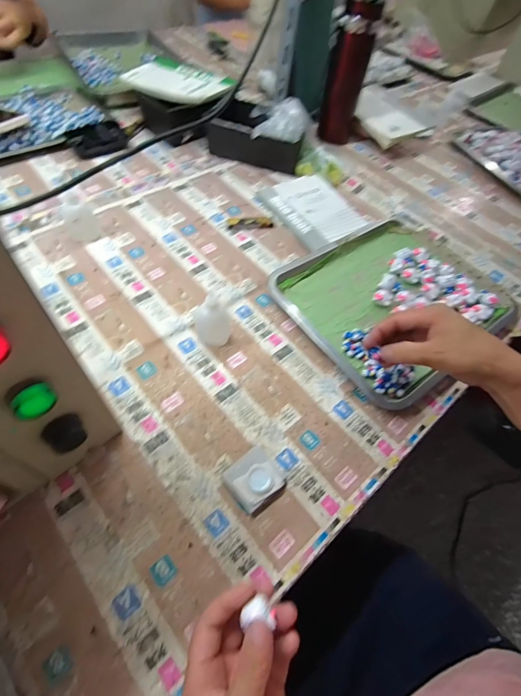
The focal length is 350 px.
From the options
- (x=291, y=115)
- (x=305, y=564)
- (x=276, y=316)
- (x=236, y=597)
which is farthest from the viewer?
(x=291, y=115)

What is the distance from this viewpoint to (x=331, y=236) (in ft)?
1.90

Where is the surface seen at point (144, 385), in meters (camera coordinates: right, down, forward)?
(-0.138, 0.044, 0.415)

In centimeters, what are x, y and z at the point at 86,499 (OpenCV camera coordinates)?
(-17.2, 15.0, 34.5)

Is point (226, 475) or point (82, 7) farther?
point (82, 7)

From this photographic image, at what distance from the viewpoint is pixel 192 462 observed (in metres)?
0.37

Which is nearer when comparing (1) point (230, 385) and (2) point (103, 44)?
(1) point (230, 385)

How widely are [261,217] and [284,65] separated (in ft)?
1.03

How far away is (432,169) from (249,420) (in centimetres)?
64.3

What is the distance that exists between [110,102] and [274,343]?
0.68 metres

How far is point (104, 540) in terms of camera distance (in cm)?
32.7

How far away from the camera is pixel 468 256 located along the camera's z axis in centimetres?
56.8

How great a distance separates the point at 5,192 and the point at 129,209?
207mm

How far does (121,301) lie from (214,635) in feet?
1.27

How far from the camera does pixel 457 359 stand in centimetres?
33.6

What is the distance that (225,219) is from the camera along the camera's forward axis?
1.951 ft

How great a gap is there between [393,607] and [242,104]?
866 millimetres

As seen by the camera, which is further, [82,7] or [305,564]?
[82,7]

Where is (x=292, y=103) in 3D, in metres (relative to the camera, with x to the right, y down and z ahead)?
(0.059, -0.451, 0.640)

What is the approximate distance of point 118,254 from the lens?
0.53m

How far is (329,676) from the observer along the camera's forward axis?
0.38 m

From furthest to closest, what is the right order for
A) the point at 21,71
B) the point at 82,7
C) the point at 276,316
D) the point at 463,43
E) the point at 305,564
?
the point at 82,7, the point at 463,43, the point at 21,71, the point at 276,316, the point at 305,564

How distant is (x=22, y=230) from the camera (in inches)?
21.21
